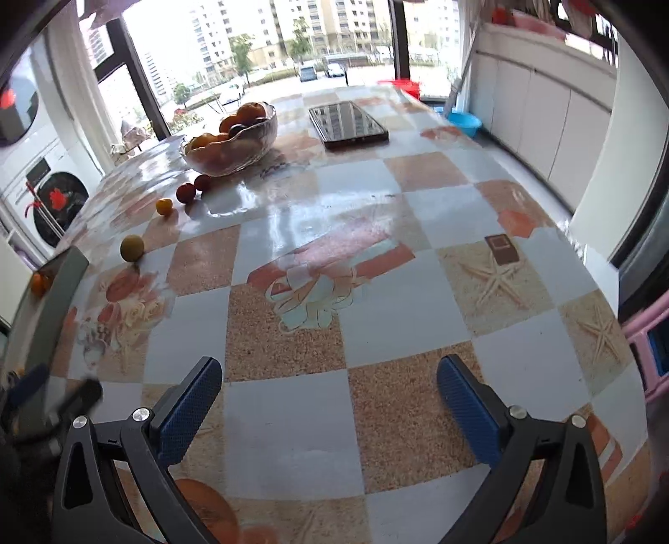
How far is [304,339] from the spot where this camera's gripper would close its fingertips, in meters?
0.016

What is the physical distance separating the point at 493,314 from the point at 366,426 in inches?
3.56

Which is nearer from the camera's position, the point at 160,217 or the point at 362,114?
the point at 160,217

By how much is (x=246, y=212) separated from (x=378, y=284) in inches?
5.15

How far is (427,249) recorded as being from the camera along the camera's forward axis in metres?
0.153

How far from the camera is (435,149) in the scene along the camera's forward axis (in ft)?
0.734

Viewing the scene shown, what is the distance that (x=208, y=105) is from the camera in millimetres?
2102

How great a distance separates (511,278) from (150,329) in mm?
244

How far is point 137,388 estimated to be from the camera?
125 mm

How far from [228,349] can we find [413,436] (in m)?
0.106

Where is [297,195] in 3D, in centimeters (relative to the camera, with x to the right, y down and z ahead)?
(-2.6, -7.7, 20.7)

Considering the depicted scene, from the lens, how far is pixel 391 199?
0.610ft

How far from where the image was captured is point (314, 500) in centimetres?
8.4

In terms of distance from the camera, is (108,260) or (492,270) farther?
(108,260)

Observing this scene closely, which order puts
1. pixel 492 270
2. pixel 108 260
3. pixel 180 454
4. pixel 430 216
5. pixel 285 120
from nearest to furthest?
pixel 180 454 → pixel 492 270 → pixel 430 216 → pixel 108 260 → pixel 285 120

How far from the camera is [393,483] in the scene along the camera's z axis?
0.084 meters

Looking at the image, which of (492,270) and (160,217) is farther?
(160,217)

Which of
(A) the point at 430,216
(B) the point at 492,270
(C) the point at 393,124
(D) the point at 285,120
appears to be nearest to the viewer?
(B) the point at 492,270

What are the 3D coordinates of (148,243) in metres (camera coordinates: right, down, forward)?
(-0.181, -0.043, 0.212)

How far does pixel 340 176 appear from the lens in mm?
215

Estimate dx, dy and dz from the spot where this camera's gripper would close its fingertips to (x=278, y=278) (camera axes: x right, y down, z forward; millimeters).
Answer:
(-32, -42, 29)

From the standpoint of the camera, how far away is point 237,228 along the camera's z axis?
19.4 centimetres

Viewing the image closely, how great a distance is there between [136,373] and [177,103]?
310.2cm

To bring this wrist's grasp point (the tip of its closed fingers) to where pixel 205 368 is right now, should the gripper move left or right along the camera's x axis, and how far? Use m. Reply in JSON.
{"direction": "left", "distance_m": 0.054}

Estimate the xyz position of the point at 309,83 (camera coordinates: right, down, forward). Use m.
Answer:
(-0.225, -2.494, 2.443)

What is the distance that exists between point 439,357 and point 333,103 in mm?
392

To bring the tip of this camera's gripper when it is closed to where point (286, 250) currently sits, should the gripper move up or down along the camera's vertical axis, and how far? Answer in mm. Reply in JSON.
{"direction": "up", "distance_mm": 61}
